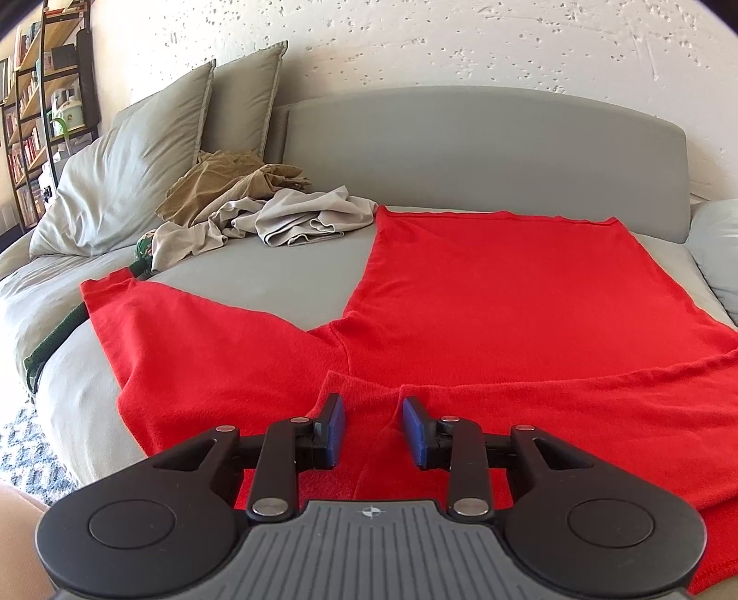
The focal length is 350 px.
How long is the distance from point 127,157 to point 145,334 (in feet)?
2.306

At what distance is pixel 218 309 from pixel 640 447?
0.306m

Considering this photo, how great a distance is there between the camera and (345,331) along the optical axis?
21.5 cm

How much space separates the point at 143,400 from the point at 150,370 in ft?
0.100

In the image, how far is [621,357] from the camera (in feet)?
0.665

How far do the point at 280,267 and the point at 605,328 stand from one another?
13.18 inches

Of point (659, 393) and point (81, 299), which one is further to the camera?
point (81, 299)

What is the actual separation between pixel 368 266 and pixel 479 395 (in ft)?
0.726

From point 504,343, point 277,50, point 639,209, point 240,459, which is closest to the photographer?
point 240,459

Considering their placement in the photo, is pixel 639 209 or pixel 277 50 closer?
pixel 639 209

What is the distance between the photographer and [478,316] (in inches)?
10.48

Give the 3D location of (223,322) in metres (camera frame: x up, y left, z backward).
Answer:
(0.001, 0.115, -0.243)

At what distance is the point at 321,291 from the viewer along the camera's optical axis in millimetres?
316

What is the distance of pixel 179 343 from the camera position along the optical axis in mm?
218

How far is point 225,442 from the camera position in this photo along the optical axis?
0.270ft

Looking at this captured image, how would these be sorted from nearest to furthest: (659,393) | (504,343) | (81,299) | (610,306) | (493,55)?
(659,393) → (504,343) → (610,306) → (81,299) → (493,55)

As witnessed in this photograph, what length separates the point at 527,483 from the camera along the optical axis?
0.068 metres

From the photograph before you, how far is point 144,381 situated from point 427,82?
77.0 centimetres

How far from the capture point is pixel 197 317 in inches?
10.02

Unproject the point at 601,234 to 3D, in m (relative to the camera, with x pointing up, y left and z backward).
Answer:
(0.130, -0.331, -0.407)

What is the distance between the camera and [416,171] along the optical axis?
590 mm

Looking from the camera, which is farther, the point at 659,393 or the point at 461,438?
the point at 659,393

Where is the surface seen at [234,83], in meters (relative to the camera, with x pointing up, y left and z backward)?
(0.562, 0.326, -0.605)
